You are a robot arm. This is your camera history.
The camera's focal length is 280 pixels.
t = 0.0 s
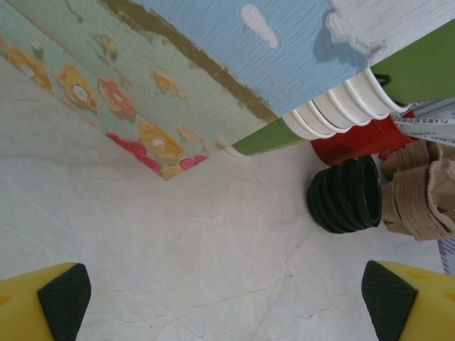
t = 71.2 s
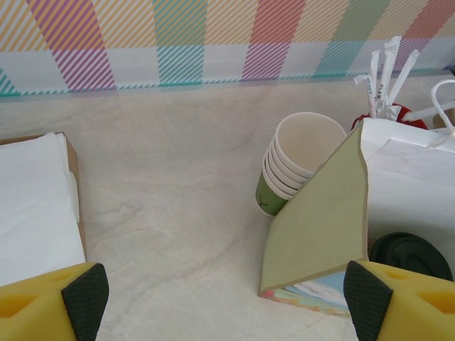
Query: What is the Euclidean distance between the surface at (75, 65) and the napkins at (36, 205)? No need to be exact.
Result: 28 cm
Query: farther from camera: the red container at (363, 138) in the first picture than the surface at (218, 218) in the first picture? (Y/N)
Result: Y
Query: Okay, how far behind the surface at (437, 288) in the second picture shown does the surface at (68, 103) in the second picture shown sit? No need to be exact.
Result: 44 cm
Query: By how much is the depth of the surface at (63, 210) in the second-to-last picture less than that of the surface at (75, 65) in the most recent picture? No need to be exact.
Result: 29 cm
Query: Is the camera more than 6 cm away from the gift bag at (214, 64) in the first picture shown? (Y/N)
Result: Y
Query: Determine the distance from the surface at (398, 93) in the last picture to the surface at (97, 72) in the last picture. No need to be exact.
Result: 65 cm
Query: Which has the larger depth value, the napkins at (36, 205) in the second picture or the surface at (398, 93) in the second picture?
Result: the surface at (398, 93) in the second picture
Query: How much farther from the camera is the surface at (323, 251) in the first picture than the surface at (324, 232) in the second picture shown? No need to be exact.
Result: 15 cm
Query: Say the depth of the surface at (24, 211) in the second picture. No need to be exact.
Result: 35 cm
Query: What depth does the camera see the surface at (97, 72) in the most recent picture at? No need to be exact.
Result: 52 cm
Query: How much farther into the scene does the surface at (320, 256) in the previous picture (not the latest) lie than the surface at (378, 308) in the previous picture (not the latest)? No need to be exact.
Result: 28 cm
